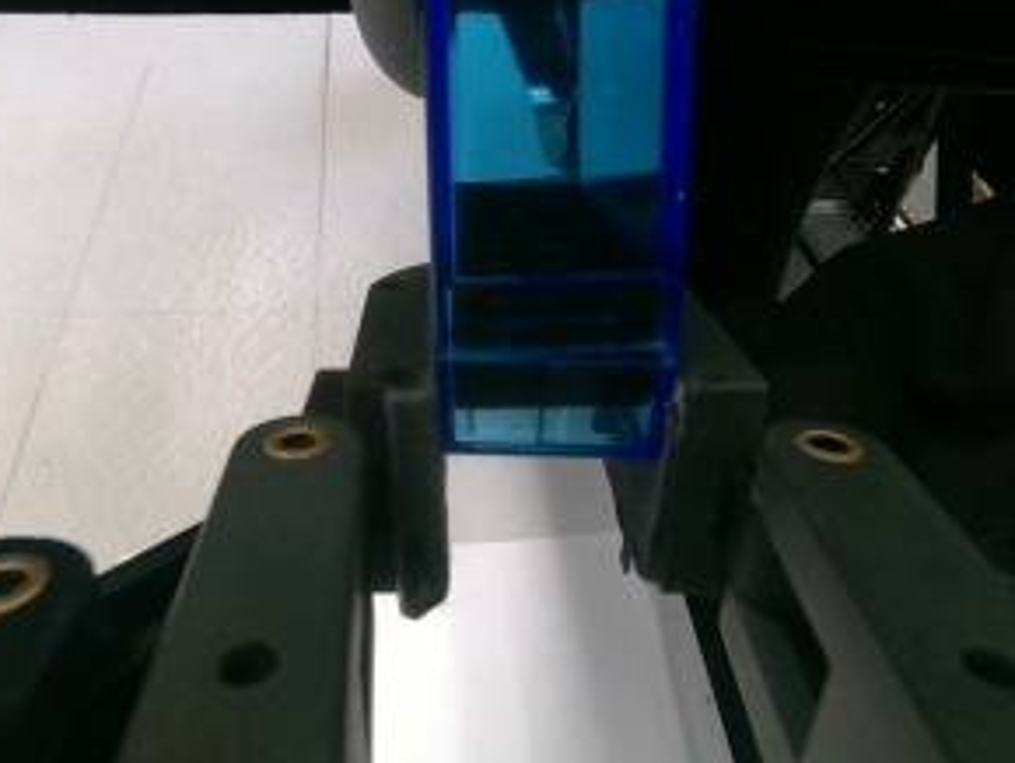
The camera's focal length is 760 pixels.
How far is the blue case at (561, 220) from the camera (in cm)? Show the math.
Real size: about 3.0 cm
Endpoints: (432, 220), (684, 220)
Size in pixels = 684 - 432 = 252 px
Depth = focal length * real size / size in pixels = 760 * 3.0 / 252 = 9.0 cm
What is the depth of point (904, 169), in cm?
81.4
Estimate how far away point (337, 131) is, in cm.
36.3
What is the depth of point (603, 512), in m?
0.236
